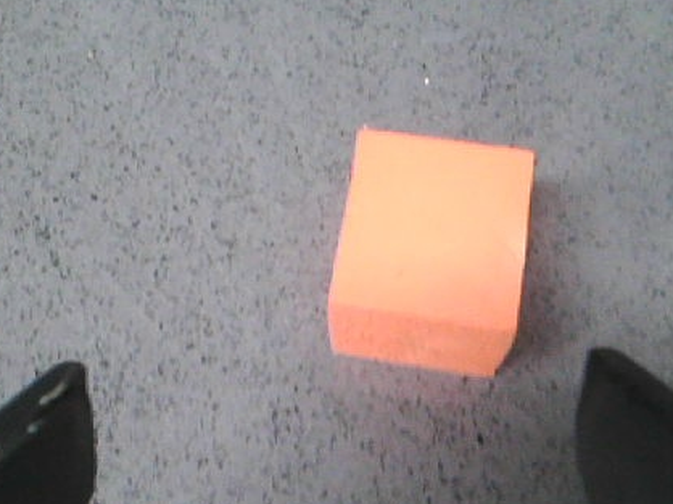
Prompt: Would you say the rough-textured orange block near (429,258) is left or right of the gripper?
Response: right

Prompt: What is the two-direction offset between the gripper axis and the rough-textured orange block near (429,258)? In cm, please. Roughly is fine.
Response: right by 3 cm, down by 3 cm

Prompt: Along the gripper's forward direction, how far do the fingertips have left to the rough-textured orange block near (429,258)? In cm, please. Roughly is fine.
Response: around 13 cm

